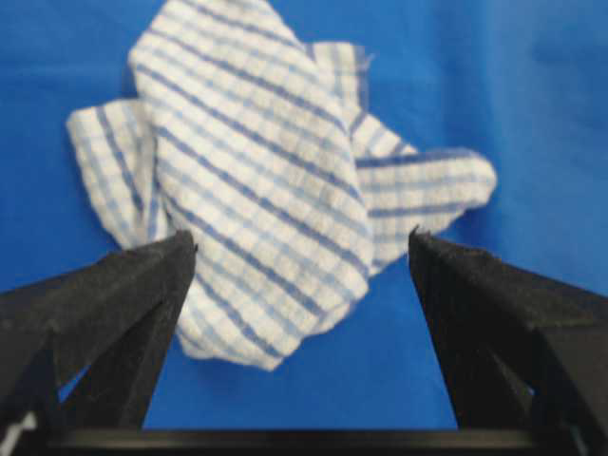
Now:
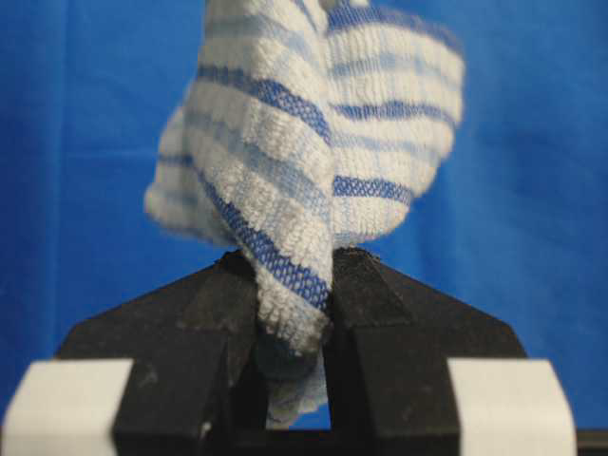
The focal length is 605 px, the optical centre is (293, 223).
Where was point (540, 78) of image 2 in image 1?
out of view
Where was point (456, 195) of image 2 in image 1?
[500, 123]
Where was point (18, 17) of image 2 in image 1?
out of view
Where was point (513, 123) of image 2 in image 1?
[573, 32]
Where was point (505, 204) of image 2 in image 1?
[566, 135]
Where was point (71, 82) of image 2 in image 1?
out of view
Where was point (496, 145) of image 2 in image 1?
[552, 60]
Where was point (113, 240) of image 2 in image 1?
[46, 178]
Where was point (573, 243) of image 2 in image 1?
out of view
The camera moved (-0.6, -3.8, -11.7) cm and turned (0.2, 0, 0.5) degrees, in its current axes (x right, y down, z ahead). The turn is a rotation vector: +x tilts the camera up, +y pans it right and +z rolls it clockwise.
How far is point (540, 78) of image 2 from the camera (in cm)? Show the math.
Same point in image 1: out of view, so can't triangulate
Depth ≈ 50.2 cm
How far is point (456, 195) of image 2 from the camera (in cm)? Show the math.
Same point in image 1: (500, 123)
Lens distortion: small
Without the rotation = (500, 123) rotated by (-0.2, 0, -0.5) degrees = (499, 123)
Parallax in y = 123 − 195 = -72 px
Pixels from centre = 123 − 223 = -100 px
Depth = (focal length × move down − pixels from centre × move ahead) ÷ parallax = (605 × (-3.8) − (-100) × (-11.7)) ÷ (-72) = (-2299 − 1170) ÷ (-72) = -3469 ÷ (-72) = 48.2 cm
